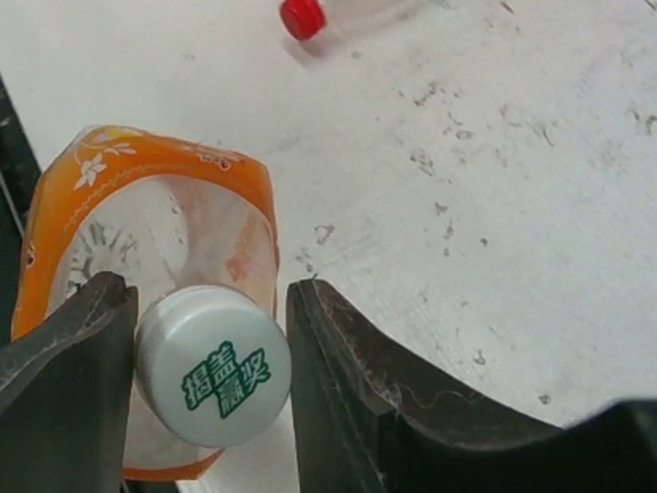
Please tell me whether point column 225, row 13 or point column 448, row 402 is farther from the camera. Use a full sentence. Between point column 225, row 13 and point column 448, row 402, the object deeper in the scene is point column 225, row 13.
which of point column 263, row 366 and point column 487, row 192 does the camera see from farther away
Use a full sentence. Checking point column 263, row 366 against point column 487, row 192, the farther from the camera turns out to be point column 487, row 192.
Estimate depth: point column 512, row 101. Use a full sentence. Point column 512, row 101 is at a depth of 465 millimetres.
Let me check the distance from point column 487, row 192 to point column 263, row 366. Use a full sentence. In the real scene, point column 487, row 192 and point column 263, row 366 are separated by 330 millimetres, point to point.
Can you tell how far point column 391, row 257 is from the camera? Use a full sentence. From the viewpoint of this photo, point column 391, row 257 is 427 millimetres away.
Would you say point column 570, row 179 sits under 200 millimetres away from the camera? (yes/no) No
